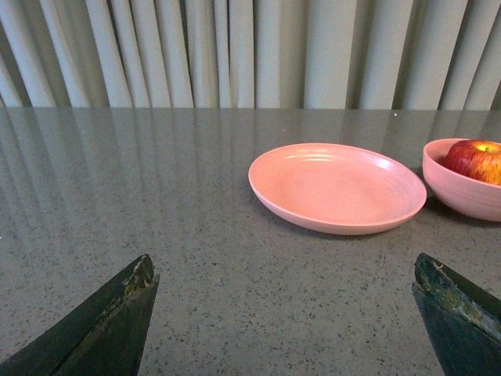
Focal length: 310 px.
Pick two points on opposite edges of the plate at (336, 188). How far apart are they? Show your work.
Physical span: about 18.2 cm
Edge pixels: (248, 177), (425, 201)
Span in the image = sqrt((425 - 248)^2 + (201 - 177)^2) = 179 px
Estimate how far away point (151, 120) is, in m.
0.64
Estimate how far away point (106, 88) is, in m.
0.70
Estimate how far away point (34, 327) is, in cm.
21.4
